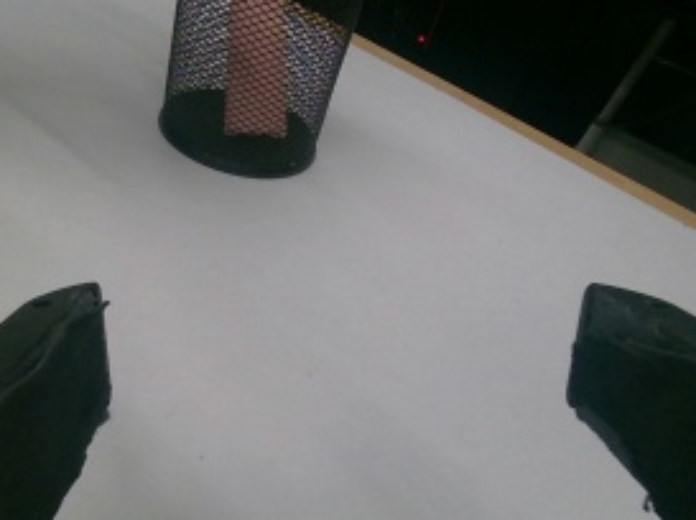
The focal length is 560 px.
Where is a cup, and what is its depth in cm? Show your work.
Pixel: (258, 70)
Edge pixels: (172, 52), (338, 76)
Apparent size = sqrt((338 - 172)^2 + (76 - 52)^2) = 168 px
Real size: about 7.6 cm
Depth = focal length * real size / apparent size = 560 * 7.6 / 168 = 25.3 cm
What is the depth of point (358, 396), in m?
0.182
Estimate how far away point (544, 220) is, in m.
0.320
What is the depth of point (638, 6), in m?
0.945
